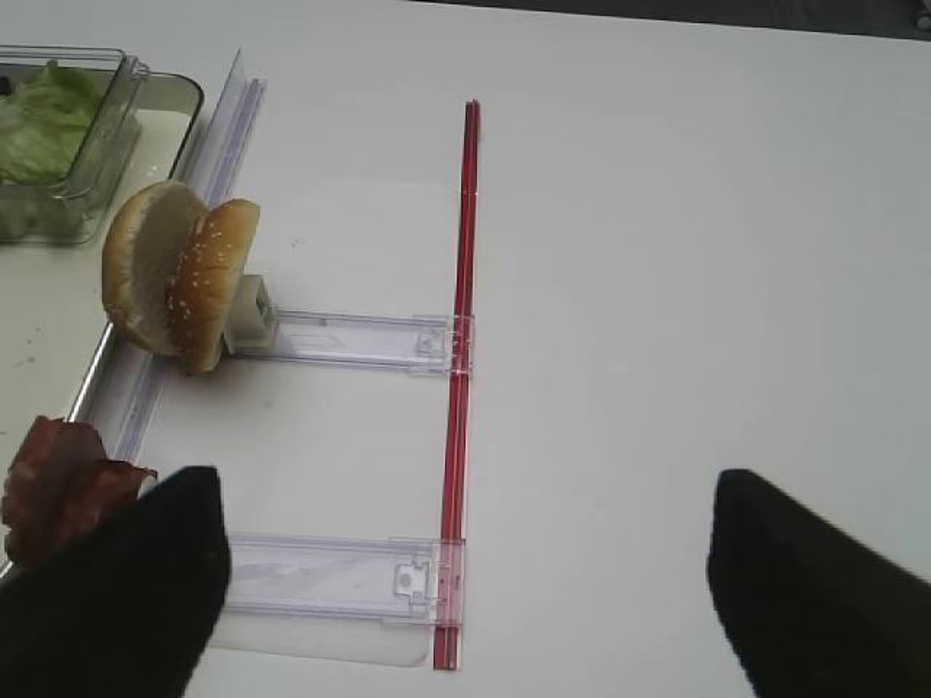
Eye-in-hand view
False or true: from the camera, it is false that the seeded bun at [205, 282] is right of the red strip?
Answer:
True
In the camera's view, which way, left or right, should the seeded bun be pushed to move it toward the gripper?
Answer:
Right
